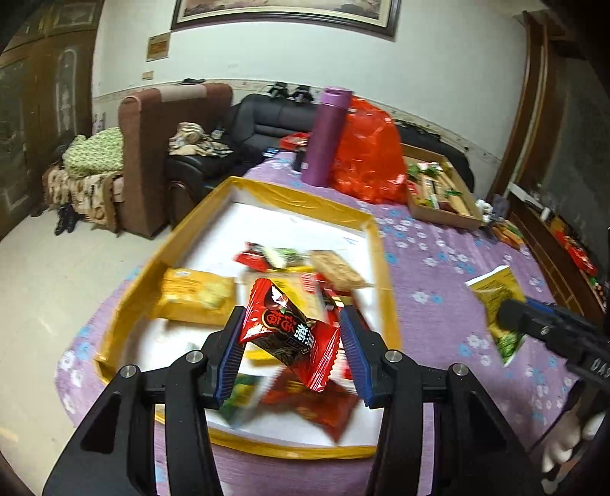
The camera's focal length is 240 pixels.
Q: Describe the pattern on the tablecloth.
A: The tablecloth has a floral pattern of white and blue flowers on a purple background.
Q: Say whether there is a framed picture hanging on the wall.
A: Yes, there is.
Q: Roughly how far is the gold tray at (377, 244) from point (421, 265) in the actual scene? (Unit: cm) A rough figure will do. Spell it out.
A: eleven centimetres
Q: How far is point (297, 287) away from point (111, 125)? (Unit: cm) A rough figure will do. Spell it out.
A: three hundred thirteen centimetres
Q: Let me check the distance from the red snack packet at (289, 332) to the brown armchair at (152, 152). (Unit: cm) A rough figure will do. Spell it out.
A: one hundred thirty-five centimetres
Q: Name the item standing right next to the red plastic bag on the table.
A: A tall purple bottle
